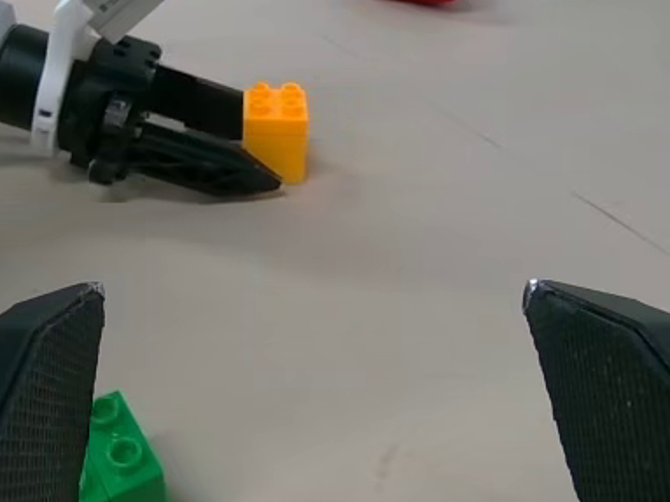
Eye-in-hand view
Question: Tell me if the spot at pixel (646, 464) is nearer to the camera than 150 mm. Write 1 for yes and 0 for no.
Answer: 1

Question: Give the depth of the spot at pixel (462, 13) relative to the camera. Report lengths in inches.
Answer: 20.8 in

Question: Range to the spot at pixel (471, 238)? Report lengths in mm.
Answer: 314 mm

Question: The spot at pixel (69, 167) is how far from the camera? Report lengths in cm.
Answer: 32.7 cm

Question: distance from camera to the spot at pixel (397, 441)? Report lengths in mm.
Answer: 222 mm

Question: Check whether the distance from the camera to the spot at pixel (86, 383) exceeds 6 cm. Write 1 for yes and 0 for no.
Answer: 1

